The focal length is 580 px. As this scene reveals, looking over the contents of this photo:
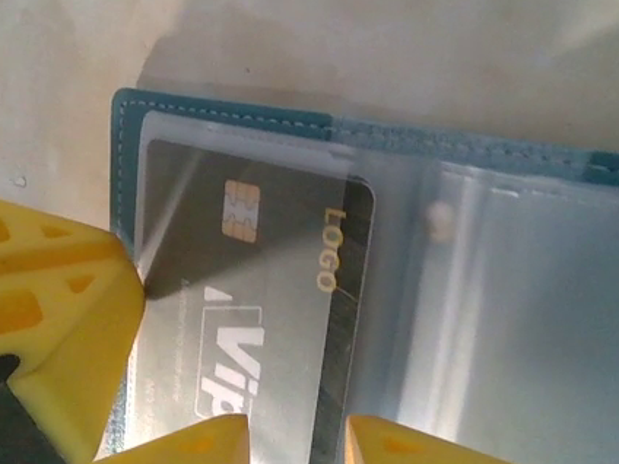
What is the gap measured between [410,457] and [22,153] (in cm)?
13.8

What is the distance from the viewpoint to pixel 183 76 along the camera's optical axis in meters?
0.126

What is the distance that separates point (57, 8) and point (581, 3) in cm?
12.2

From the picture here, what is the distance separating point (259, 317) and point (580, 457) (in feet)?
0.200

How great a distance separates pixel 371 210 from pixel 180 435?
0.156 ft

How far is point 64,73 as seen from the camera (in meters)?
0.146

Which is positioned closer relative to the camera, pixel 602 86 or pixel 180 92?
pixel 602 86

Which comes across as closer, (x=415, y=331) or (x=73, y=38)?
(x=415, y=331)

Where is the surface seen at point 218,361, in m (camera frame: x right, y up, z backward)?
(-0.020, -0.028, -0.124)

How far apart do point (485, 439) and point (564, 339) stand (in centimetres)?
2.3

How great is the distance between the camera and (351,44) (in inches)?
4.13

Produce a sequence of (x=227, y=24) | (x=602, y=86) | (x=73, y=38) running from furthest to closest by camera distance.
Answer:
1. (x=73, y=38)
2. (x=227, y=24)
3. (x=602, y=86)

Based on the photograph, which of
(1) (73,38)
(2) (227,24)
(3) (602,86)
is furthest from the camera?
(1) (73,38)

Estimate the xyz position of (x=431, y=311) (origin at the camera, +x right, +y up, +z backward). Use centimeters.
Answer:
(2.0, -1.3, -9.7)

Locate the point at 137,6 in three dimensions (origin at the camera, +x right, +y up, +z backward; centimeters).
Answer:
(-3.9, 5.2, -12.9)

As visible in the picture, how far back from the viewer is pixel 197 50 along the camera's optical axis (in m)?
0.123

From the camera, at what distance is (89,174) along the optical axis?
0.486ft

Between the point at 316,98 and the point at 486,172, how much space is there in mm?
36

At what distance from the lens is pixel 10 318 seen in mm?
104

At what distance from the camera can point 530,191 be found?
0.304 ft

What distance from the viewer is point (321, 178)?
0.103 m

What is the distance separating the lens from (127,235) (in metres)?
0.136

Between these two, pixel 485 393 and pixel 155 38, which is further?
pixel 155 38
